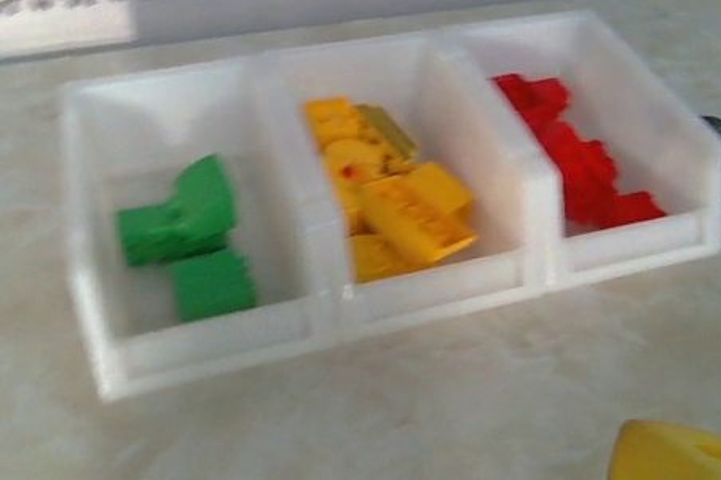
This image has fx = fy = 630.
Query: which way to nudge the arm for the green lego at (212,286), left or right
Reply in plain English.
Result: Relative to my fingers, the green lego at (212,286) is on my left.
Query: I need to line up with the white three-compartment tray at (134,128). How far sideways? Reply in plain English.
Result: The horizontal offset in the image from the tool tip to the white three-compartment tray is 10.5 cm to the left.
Query: Tell me whether the jaws would still fall short of the white three-compartment tray once pushed 20 cm along their axis. (yes/no)
Result: yes
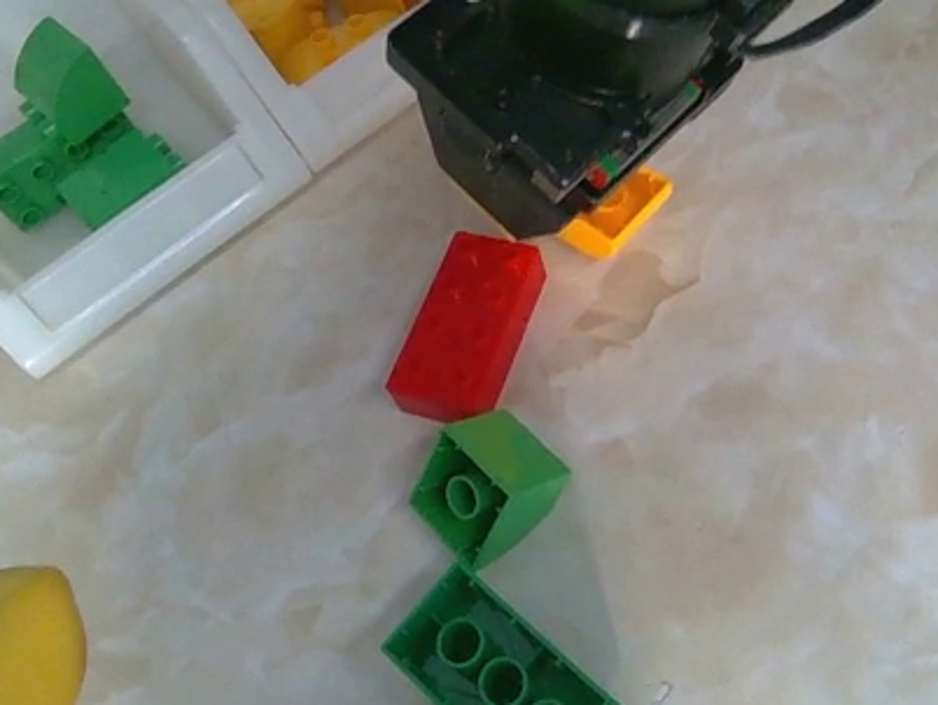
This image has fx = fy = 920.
Query: which way to nudge the arm for the red lego at (451,372), left or right
Reply in plain English.
Result: Relative to my fingers, the red lego at (451,372) is on my left.
Query: Tell me whether the jaws would still fall short of the red lego at (451,372) once pushed 9.8 cm along their axis. (yes/no)
Result: yes
